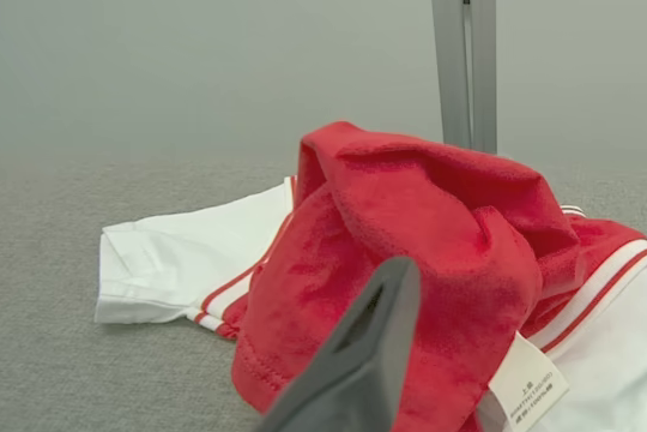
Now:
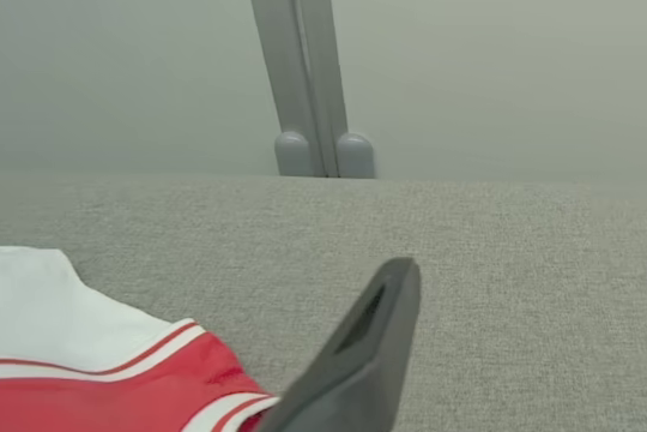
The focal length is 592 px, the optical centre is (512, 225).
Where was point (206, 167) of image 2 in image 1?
hidden
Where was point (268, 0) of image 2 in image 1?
[448, 48]
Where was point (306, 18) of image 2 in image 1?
[474, 61]
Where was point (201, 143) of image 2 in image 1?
hidden
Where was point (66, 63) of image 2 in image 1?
[290, 97]
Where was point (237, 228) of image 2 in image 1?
hidden
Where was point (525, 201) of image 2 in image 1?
out of view
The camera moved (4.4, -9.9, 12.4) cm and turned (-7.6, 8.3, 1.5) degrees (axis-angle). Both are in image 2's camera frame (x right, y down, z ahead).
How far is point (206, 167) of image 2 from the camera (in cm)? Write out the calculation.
Match in image 1: hidden, so can't triangulate
Depth ~ 69.6 cm
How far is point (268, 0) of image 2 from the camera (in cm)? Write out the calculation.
Match in image 1: (448, 48)
Lens distortion: small
Without the rotation = (448, 48) rotated by (7.6, -8.3, -1.5) degrees = (347, -45)
Shift in x = 347 - 268 = 79 px
Pixels from centre = 347 - 512 = -165 px
Depth = (focal length * move right - pixels from centre * move ahead) / shift = (592 * 4.4 - (-165) * 12.4) / 79 = (2604.8 - (-2046)) / 79 = 4650.8 / 79 = 58.9 cm
